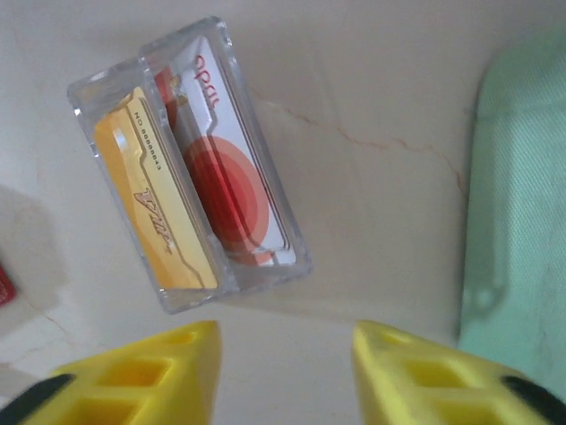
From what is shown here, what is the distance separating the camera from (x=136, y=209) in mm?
172

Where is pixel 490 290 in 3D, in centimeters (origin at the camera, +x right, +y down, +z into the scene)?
(11.1, 4.2, 18.8)

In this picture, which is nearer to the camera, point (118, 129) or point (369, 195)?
point (118, 129)

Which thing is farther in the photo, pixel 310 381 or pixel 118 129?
pixel 310 381

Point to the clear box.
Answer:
(240, 281)

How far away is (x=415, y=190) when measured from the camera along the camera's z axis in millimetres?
207

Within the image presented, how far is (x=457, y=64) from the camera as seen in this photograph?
0.657 feet

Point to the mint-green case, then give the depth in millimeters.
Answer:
(526,177), 167 millimeters

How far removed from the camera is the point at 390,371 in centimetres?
6.6

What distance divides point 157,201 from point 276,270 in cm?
6.2

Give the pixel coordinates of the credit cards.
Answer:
(163, 212)

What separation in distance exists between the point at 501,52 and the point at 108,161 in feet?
0.732

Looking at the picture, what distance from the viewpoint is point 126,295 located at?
7.68 inches

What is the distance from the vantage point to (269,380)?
21.2 cm

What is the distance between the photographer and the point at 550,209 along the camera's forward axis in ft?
0.510

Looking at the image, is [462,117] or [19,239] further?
[462,117]

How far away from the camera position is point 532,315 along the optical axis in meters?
0.164

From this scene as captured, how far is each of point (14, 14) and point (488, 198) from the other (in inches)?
10.20

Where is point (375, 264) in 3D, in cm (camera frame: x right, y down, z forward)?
(5.5, 3.1, 21.0)

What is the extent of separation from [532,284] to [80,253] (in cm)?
22.9
